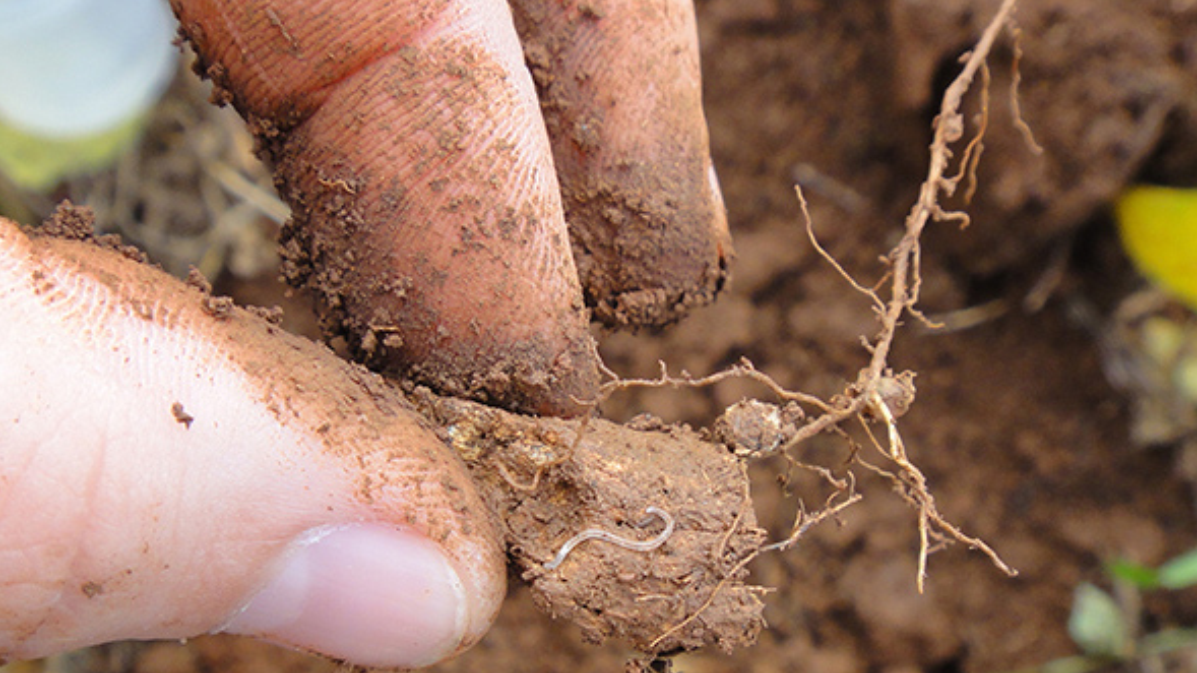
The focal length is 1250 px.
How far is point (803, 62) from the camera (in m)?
0.123
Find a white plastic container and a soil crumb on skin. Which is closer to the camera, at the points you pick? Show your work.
White plastic container: pixel (33, 23), depth ≈ 12.9 cm
Soil crumb on skin: pixel (628, 517), depth ≈ 7.9 cm
Comparison: 7.9 < 12.9
Closer to the camera: soil crumb on skin
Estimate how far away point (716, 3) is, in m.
0.123
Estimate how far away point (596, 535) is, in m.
0.079
